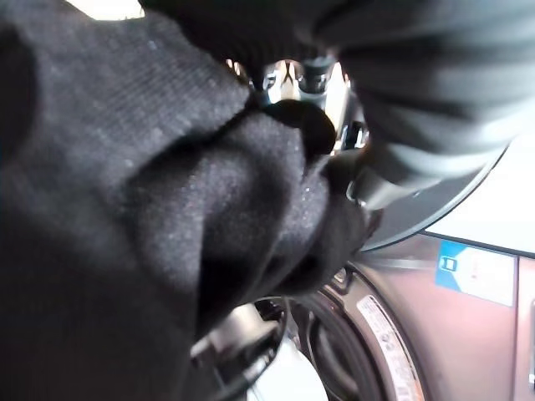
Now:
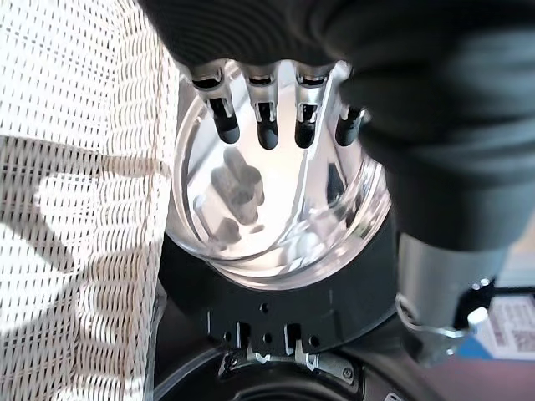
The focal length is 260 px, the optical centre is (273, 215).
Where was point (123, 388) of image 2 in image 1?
hidden
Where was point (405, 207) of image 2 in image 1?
on the gripper
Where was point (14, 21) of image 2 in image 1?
out of view
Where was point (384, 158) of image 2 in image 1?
on the gripper
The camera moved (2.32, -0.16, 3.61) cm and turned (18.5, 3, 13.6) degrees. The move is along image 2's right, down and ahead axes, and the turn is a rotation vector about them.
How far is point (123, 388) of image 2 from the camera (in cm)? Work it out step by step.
Match in image 1: hidden, so can't triangulate
Depth by eye ≈ 21.0 cm
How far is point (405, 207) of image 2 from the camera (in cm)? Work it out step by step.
Match in image 1: it moves with the camera, so can't triangulate
Depth by eye ≈ 6.4 cm
